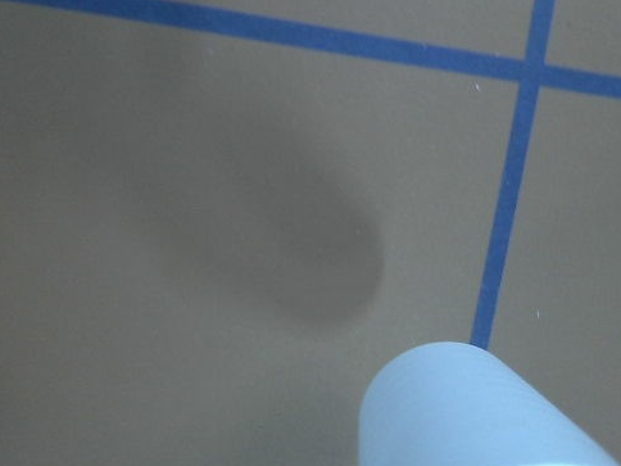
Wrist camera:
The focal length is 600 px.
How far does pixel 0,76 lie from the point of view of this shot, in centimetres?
23.4

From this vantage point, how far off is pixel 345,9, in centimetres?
24.9

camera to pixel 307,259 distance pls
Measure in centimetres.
26.6

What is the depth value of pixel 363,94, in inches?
10.1

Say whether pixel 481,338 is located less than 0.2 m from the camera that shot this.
no

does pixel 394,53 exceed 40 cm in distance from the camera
no

